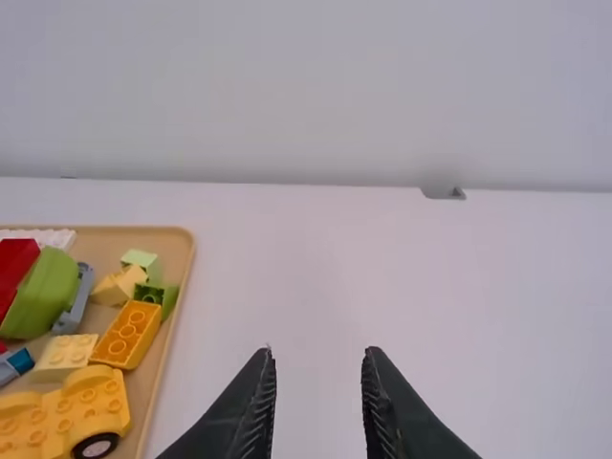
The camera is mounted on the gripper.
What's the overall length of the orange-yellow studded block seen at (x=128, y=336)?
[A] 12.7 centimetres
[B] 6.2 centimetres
B
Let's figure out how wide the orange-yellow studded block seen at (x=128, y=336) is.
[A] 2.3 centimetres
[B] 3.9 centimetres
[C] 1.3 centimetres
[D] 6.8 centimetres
B
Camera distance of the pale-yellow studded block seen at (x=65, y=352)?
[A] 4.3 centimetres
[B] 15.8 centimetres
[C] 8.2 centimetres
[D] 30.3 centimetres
D
